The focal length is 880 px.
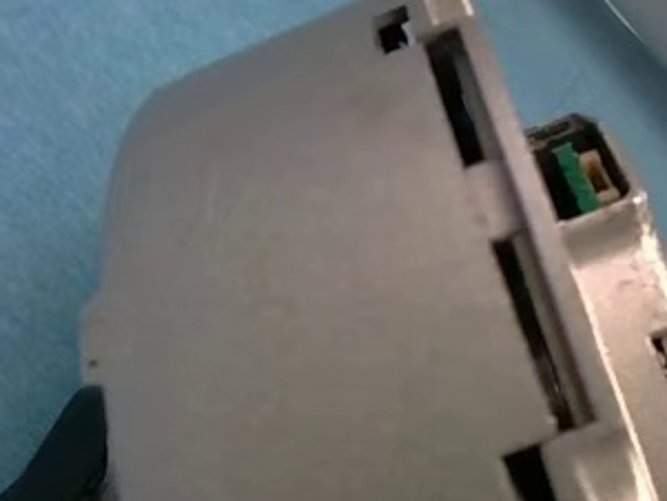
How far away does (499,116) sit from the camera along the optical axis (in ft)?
0.23

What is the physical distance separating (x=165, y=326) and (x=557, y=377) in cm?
3.2

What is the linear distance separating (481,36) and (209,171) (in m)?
0.03

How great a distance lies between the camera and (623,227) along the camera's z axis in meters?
0.07

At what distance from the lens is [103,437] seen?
0.08 metres

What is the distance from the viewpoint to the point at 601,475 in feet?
0.20

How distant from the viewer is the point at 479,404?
6.3 cm

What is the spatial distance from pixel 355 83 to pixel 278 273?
0.02 m

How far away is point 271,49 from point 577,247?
0.04m

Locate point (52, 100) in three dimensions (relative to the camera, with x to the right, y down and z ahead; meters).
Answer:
(-0.046, -0.025, 0.151)

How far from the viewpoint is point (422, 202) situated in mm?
69

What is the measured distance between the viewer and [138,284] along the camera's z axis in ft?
0.25

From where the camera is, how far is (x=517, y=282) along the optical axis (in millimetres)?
66

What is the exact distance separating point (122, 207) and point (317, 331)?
0.078 feet

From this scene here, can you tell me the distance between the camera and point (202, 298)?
7.2 centimetres

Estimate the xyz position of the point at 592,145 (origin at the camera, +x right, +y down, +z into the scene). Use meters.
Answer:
(0.024, -0.009, 0.077)

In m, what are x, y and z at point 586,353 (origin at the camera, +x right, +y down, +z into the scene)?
(0.018, 0.008, 0.062)

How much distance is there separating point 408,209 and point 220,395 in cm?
2.1
